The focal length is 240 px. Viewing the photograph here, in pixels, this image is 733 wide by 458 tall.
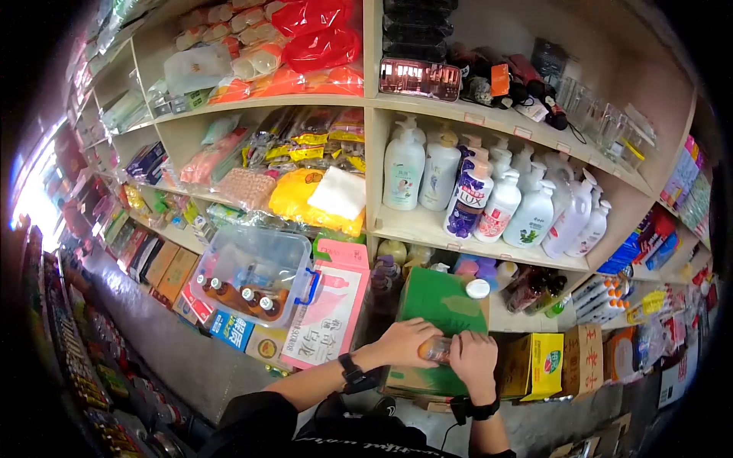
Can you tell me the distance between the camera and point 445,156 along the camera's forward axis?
1.871ft

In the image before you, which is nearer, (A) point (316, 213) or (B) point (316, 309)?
(B) point (316, 309)

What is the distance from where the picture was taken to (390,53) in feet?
1.148

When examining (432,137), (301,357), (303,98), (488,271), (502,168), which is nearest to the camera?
(303,98)

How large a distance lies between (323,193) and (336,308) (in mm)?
318

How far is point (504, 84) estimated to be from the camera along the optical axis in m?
0.350

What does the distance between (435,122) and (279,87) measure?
430 millimetres

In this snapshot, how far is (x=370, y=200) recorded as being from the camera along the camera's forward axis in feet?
1.880

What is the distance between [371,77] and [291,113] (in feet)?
1.792

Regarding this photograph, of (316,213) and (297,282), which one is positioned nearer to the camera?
(297,282)

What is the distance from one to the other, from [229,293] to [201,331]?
644 millimetres

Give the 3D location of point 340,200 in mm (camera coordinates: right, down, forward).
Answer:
(-83, -55, 647)

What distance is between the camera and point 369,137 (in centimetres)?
44.3

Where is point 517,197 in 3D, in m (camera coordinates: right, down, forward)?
(0.376, -0.059, 0.517)

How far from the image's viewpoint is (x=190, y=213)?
101.3 cm

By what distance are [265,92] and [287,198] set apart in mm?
317

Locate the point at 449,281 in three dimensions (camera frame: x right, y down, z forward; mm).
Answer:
(205, 160, 572)

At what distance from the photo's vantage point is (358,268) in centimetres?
62.5

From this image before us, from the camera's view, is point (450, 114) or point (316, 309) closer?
point (450, 114)

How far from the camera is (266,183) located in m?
0.746

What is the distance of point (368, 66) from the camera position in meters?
0.331

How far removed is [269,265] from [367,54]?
0.864 m

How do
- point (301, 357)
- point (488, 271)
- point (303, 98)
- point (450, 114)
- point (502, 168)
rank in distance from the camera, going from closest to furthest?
point (450, 114) → point (303, 98) → point (301, 357) → point (502, 168) → point (488, 271)
